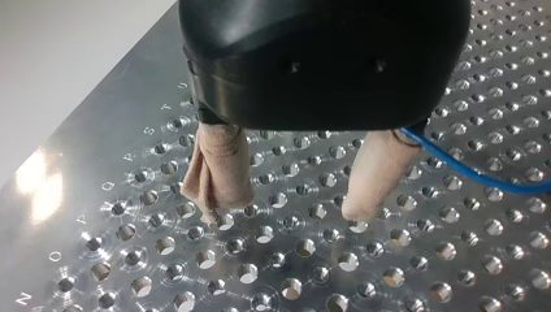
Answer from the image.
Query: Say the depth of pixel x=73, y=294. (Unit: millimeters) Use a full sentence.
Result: Pixel x=73, y=294 has a depth from the camera of 164 millimeters.
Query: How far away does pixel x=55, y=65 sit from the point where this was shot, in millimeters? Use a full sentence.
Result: Pixel x=55, y=65 has a depth from the camera of 256 millimeters.
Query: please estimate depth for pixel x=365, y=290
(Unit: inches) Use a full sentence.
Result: Pixel x=365, y=290 has a depth from the camera of 6.6 inches.
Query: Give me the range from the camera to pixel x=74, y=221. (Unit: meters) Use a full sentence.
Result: Pixel x=74, y=221 lies at roughly 0.185 meters from the camera.
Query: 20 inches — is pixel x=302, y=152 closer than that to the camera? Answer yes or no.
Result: Yes.
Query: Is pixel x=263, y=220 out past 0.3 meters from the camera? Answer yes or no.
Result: No.
